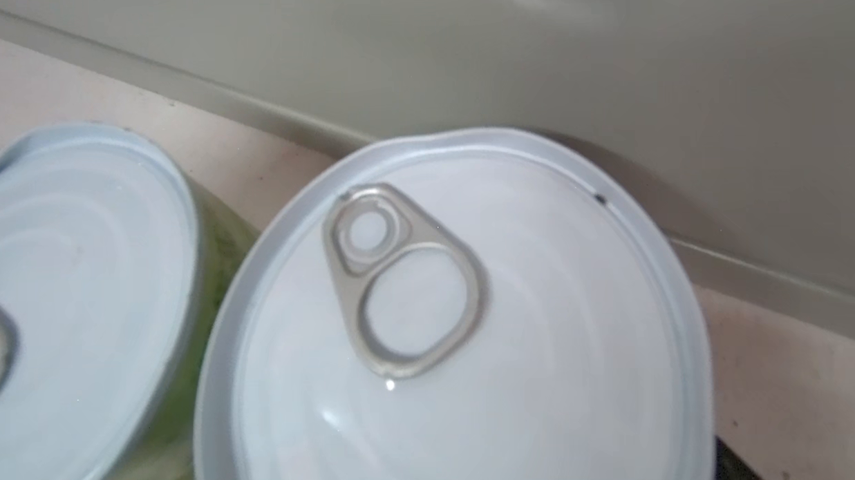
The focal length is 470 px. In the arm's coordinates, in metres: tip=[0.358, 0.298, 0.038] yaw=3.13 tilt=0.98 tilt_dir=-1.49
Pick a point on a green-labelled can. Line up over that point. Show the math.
Green-labelled can: at (19, 329)
Going straight down, the gripper lands at: (469, 449)
Gap right in the picture ≈ -0.074 m
Gap up in the picture ≈ 0.017 m
Picture right, in the arm's axes = (cos(yaw), sin(yaw)) = (cos(3.13), sin(3.13)) = (-1.000, 0.012)
Picture up, in the arm's axes = (-sin(yaw), cos(yaw)) = (-0.012, -1.000)
Move = gap right × picture right + gap up × picture up = -0.074 × (-1.000, 0.012) + 0.017 × (-0.012, -1.000) = (0.074, -0.018) m
Goal = tip + move = (0.358, 0.298) + (0.074, -0.018) = (0.432, 0.280) m
Distance to move = √(0.074² + (-0.018)²) = 0.076 m
Lined up before moving (within 0.02 m)? 0.076 ≥ 0.02, so no
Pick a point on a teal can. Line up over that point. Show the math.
Teal can: at (448, 403)
Going straight down, the gripper lands at: (469, 449)
Gap right in the picture ≈ 0.002 m
Gap up in the picture ≈ 0.005 m
Picture right, in the arm's axes = (cos(yaw), sin(yaw)) = (cos(3.13), sin(3.13)) = (-1.000, 0.012)
Picture up, in the arm's axes = (-sin(yaw), cos(yaw)) = (-0.012, -1.000)
Move = gap right × picture right + gap up × picture up = 0.002 × (-1.000, 0.012) + 0.005 × (-0.012, -1.000) = (-0.002, -0.005) m
Goal = tip + move = (0.358, 0.298) + (-0.002, -0.005) = (0.356, 0.293) m
Distance to move = √((-0.002)² + (-0.005)²) = 0.005 m
Lined up before moving (within 0.02 m)? 0.005 < 0.02, so yes
